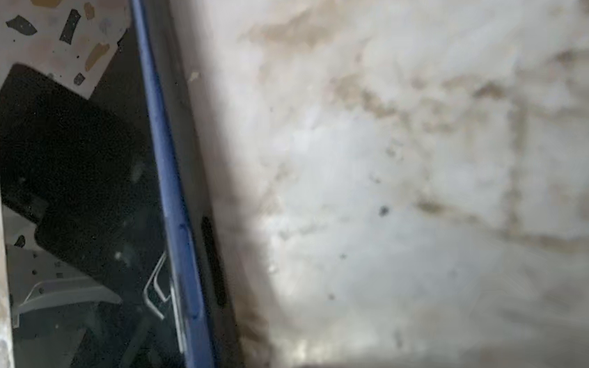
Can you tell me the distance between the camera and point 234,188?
0.341 ft

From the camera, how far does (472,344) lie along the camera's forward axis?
0.09 m

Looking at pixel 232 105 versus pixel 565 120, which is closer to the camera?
pixel 565 120

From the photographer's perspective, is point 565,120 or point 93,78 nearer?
point 565,120

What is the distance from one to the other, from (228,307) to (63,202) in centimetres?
5.0

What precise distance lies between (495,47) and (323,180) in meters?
0.03

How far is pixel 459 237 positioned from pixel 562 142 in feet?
0.06

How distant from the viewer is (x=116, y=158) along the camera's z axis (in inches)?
3.97

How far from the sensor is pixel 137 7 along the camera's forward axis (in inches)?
3.85

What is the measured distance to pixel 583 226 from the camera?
0.261ft

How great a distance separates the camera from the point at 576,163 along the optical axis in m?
0.08

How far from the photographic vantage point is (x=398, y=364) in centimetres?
9.2

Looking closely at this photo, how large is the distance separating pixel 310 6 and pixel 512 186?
0.146 feet

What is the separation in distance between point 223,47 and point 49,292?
0.07 meters

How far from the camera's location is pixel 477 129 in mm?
84

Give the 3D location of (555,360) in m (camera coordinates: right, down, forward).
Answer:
(0.035, 0.023, 0.082)

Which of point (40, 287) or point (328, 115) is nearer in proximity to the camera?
point (328, 115)

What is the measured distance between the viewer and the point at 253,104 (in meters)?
0.10

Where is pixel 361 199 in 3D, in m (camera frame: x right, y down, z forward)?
(0.011, 0.002, 0.092)

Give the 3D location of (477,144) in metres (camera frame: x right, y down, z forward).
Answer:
(0.027, -0.006, 0.084)
